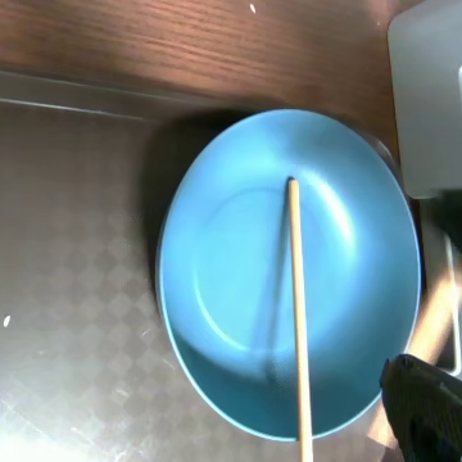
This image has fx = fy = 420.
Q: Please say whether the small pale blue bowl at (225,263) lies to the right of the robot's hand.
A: yes
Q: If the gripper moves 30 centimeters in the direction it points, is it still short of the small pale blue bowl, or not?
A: no
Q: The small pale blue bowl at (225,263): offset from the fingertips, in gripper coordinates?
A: 2.7 centimeters to the right; 7.3 centimeters down; 17.7 centimeters forward
